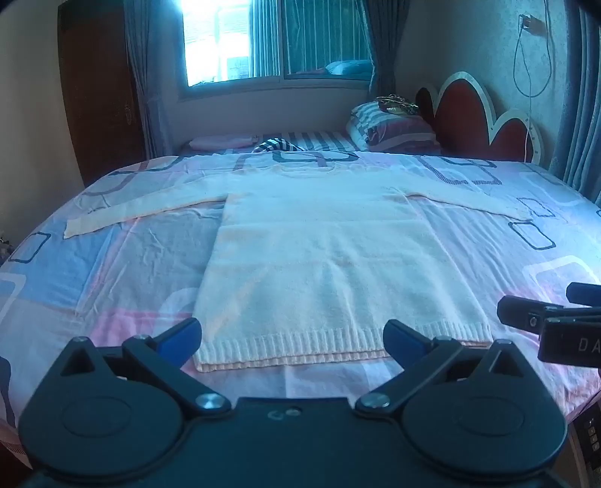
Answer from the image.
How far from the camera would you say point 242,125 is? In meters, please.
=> 2.045 m from the camera.
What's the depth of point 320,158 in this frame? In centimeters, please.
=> 75.9 cm from the camera.
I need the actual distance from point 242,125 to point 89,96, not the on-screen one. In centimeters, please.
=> Looks like 148.0 cm.
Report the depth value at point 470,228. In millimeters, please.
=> Roughly 462 mm.
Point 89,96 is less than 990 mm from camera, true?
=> No.
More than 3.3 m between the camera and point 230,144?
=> No.
